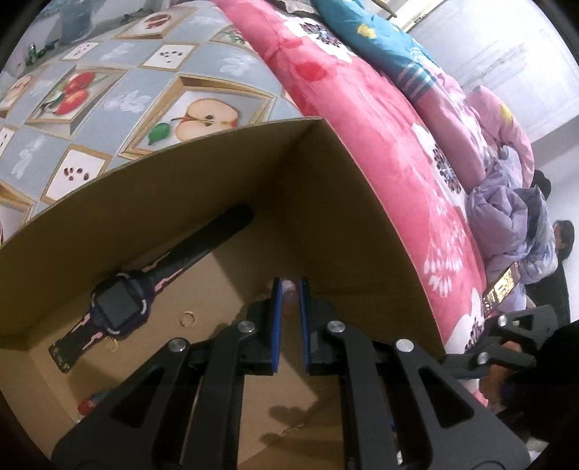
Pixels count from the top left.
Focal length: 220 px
Distance of the dark smartwatch at <121, 307> from the lens? [cm] No need to be exact. Say it as you would aloud. -> twelve centimetres
depth check: pixel <155, 349> beyond pixel <138, 223>? Return a boolean. -> true
Give the pixel coordinates of the cardboard box. -> <217, 156>
Please report the distance between the lens and pixel <374, 315>. [cm] No need to be exact. Say it as you would aloud. -> fifteen centimetres
